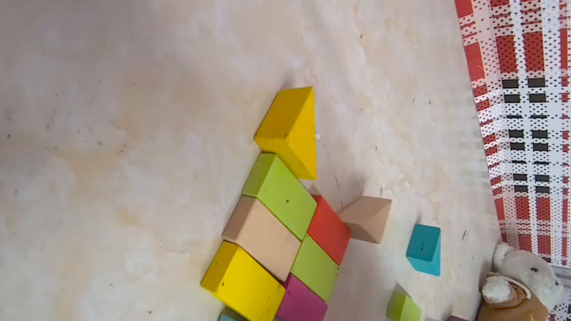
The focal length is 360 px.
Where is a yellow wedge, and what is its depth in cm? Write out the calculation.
Pixel: (290, 134)
Opposite edges: (284, 89), (285, 165)
Apparent size = √((285 - 284)² + (165 - 89)²) = 76 px
Real size ≈ 4.8 cm
Depth = focal length × real size / apparent size = 360 × 4.8 / 76 = 22.7 cm
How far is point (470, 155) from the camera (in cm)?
57.6
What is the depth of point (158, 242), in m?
0.198
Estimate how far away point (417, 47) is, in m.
0.404
